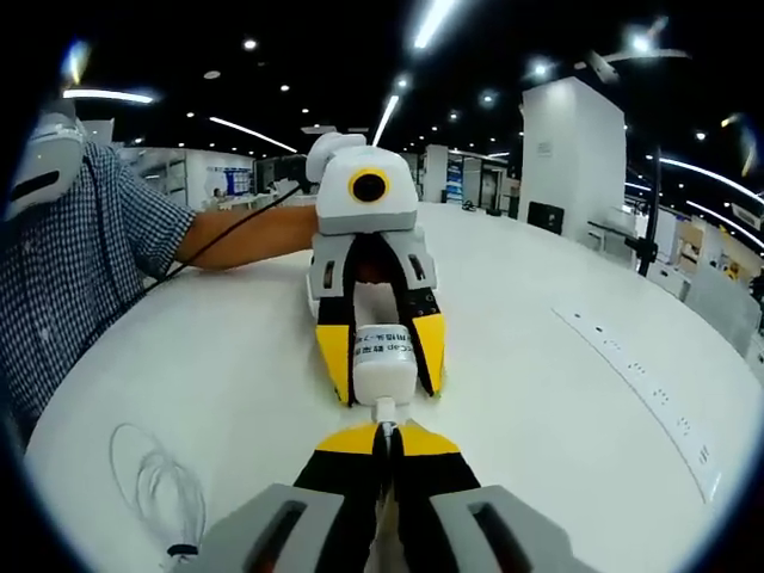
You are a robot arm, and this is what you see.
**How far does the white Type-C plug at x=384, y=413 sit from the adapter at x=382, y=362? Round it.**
1 inch

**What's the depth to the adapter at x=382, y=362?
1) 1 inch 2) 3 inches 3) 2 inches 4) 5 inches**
4

